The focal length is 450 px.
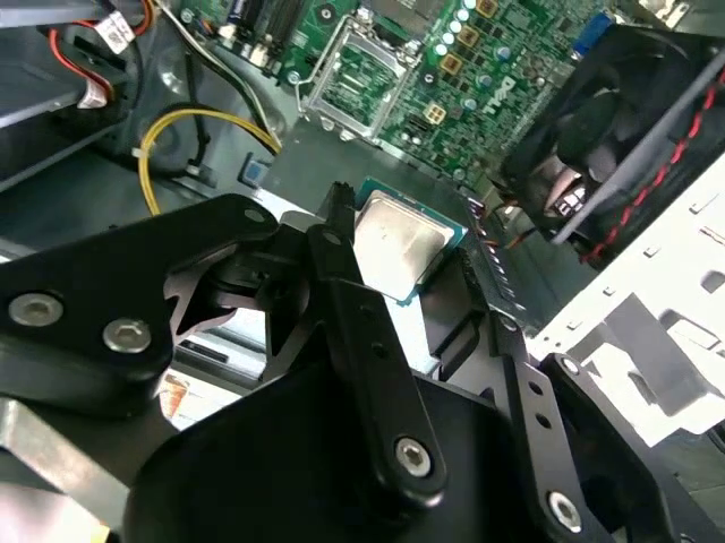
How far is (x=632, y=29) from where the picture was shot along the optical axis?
20.9cm

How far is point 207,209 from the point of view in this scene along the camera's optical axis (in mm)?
101

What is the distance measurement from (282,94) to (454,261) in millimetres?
217

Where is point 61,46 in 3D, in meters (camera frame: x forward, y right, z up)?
(0.278, -0.188, 0.140)

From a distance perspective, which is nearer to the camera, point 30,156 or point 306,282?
point 306,282

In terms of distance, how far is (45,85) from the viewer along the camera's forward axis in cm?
23.2

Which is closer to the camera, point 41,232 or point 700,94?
point 700,94

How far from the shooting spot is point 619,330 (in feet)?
1.128

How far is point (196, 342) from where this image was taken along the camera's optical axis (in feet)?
0.699

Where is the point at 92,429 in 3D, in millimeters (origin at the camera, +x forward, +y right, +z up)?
(62, -38, -22)

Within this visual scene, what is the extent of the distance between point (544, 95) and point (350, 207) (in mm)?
223

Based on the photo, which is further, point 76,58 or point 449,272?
point 76,58

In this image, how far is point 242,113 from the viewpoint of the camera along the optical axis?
312 millimetres

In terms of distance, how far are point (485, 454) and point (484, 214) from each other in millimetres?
236

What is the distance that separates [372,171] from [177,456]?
236 mm

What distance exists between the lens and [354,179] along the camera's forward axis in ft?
0.812

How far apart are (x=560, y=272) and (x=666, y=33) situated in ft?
0.367

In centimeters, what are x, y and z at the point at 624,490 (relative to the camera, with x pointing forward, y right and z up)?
(8.9, 5.3, -4.4)

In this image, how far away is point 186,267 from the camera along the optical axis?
86 millimetres

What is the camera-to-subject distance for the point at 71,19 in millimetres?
196

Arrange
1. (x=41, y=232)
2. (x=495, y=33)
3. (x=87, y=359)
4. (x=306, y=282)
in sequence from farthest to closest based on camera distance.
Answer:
(x=495, y=33) > (x=41, y=232) > (x=306, y=282) > (x=87, y=359)

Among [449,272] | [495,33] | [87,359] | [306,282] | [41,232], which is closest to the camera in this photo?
[87,359]

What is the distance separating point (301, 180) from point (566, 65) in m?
0.196
